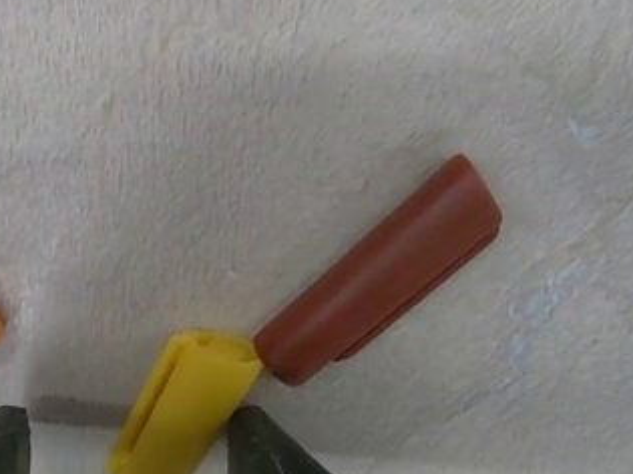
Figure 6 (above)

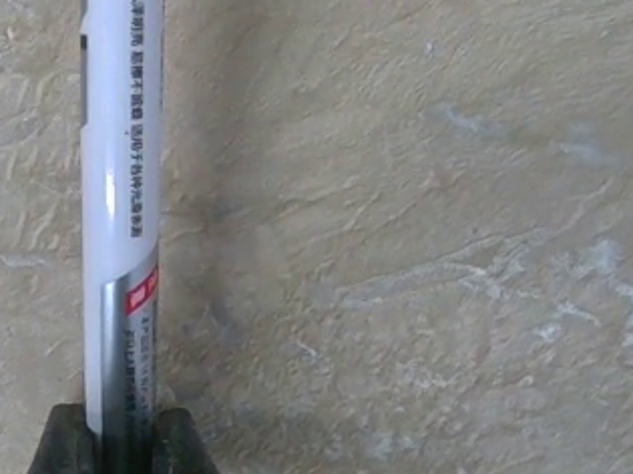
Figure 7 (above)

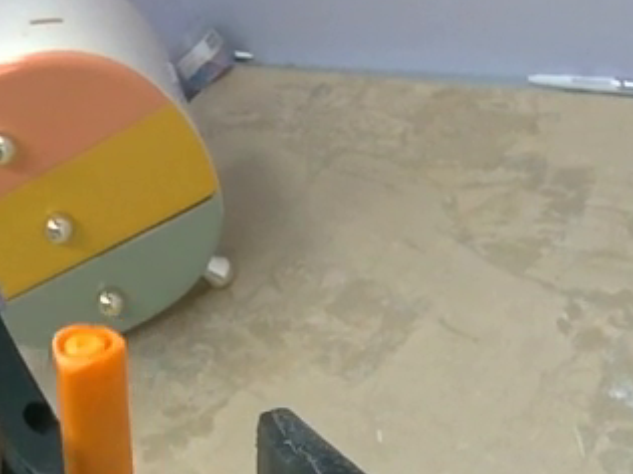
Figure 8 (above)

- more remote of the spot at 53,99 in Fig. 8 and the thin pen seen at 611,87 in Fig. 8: The thin pen seen at 611,87 in Fig. 8
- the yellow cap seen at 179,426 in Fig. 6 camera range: 5.6 inches
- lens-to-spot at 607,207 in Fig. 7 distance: 5.6 inches
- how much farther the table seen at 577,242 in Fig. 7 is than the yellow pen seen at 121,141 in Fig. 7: 1.5 inches
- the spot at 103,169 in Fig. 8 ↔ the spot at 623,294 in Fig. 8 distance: 13.4 inches
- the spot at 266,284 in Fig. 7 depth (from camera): 5.6 inches
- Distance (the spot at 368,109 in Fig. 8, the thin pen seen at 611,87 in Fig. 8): 7.6 inches
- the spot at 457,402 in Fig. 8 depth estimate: 21.8 inches
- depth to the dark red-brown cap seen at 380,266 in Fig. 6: 5.2 inches
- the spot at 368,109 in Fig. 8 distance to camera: 31.8 inches
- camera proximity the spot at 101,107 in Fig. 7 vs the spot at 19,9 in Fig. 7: The spot at 101,107 in Fig. 7
